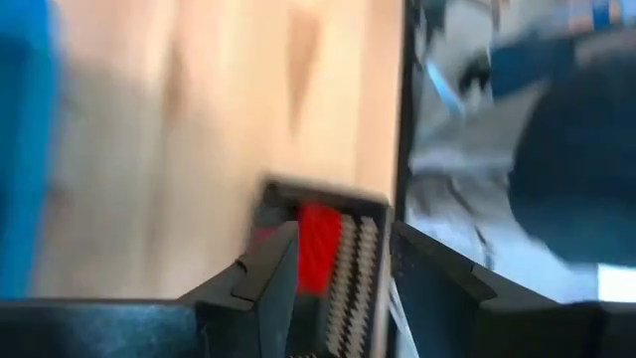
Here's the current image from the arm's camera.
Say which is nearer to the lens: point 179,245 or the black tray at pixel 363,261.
point 179,245
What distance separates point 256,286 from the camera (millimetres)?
64 mm
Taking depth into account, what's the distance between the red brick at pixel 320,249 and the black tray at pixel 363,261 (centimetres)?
4.6 cm
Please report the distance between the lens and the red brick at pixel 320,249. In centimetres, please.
25.2 cm
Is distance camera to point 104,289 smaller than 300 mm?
yep
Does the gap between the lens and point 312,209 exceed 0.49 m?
nope
